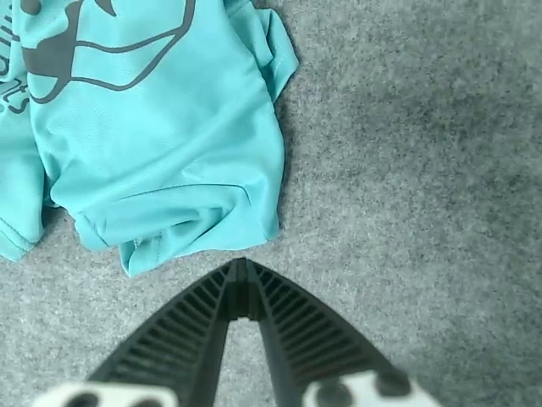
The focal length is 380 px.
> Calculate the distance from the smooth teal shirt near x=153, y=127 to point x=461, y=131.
175 millimetres
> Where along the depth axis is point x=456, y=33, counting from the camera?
215 millimetres
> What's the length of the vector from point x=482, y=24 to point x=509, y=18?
15 millimetres
